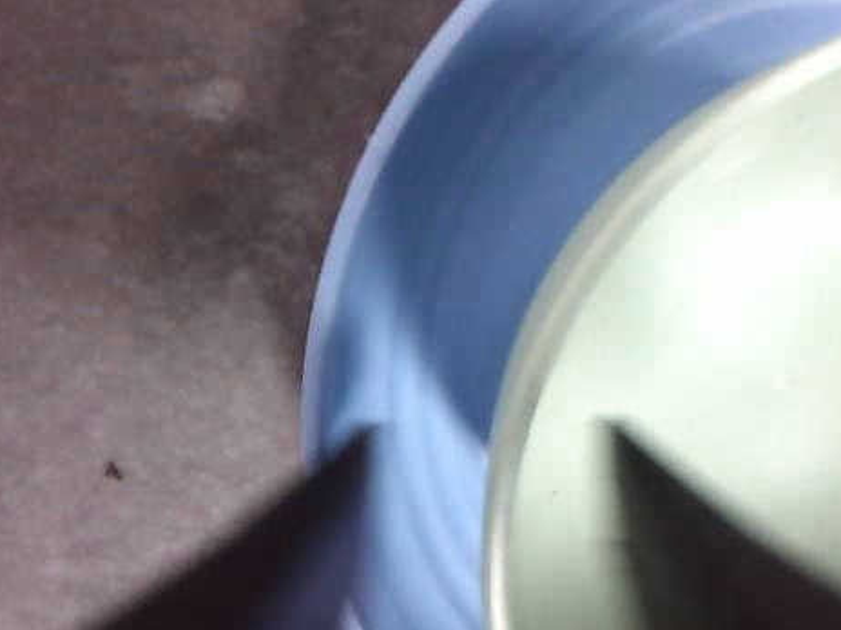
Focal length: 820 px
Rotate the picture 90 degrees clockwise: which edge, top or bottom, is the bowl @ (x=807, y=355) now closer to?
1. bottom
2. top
1
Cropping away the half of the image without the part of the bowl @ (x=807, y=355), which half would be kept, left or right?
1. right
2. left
1
